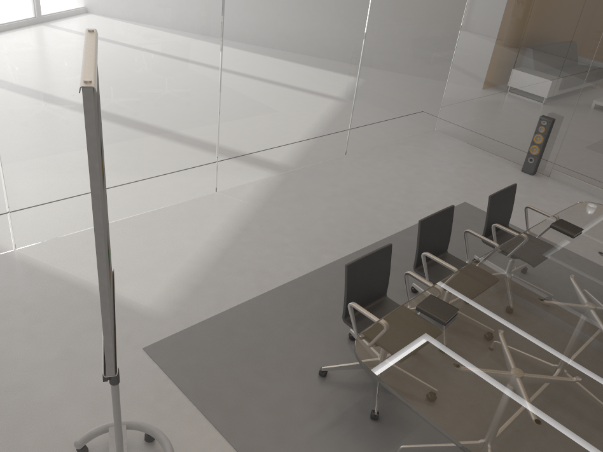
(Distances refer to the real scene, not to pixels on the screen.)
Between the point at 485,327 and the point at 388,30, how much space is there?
166 inches

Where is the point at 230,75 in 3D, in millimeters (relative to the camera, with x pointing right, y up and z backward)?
(-630, 1334, -5034)

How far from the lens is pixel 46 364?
11.1 ft

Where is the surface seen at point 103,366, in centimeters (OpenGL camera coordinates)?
(-72, -51, -205)

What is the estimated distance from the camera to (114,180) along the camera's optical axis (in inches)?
184

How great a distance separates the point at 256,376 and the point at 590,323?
6.48ft

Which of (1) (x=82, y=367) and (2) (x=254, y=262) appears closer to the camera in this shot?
(1) (x=82, y=367)

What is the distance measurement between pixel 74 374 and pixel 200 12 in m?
2.91

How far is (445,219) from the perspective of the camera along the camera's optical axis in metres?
4.04

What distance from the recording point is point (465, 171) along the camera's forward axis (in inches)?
264

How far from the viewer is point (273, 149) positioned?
230 inches

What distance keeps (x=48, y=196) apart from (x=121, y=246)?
657 mm

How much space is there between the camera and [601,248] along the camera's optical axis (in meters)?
3.92

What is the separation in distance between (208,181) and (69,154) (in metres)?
1.40

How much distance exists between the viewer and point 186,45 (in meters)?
4.59

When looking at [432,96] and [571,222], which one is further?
[432,96]

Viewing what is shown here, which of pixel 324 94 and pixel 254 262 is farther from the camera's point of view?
pixel 324 94

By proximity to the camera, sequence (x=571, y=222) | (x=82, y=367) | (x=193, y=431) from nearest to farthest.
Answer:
(x=193, y=431)
(x=82, y=367)
(x=571, y=222)

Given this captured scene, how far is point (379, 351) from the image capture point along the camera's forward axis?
275 centimetres

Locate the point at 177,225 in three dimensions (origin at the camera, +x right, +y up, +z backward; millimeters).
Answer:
(-1085, 5, -4933)

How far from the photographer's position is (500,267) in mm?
3554

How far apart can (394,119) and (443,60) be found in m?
1.05

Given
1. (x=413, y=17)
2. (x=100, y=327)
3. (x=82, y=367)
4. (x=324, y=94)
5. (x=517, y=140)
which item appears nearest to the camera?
(x=82, y=367)
